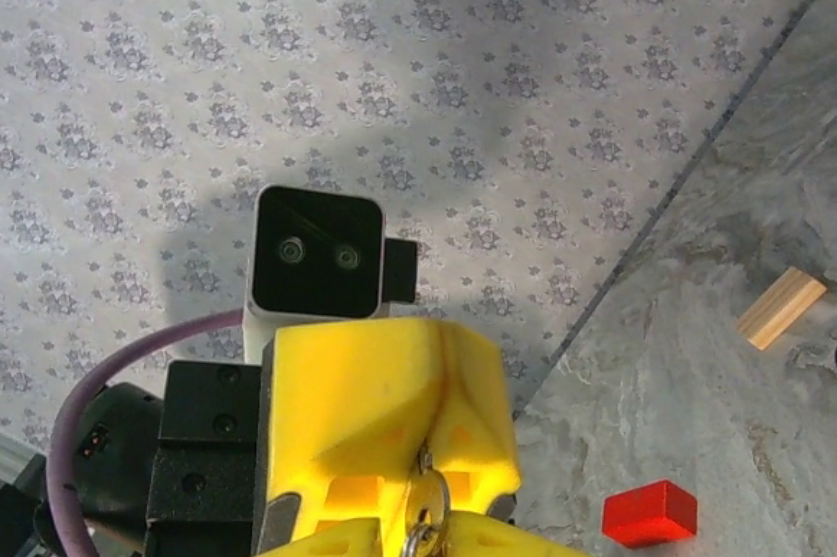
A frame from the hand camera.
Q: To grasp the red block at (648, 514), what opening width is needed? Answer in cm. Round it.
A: 4
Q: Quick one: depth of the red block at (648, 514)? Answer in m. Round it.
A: 0.38
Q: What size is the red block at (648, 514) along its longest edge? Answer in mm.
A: 66
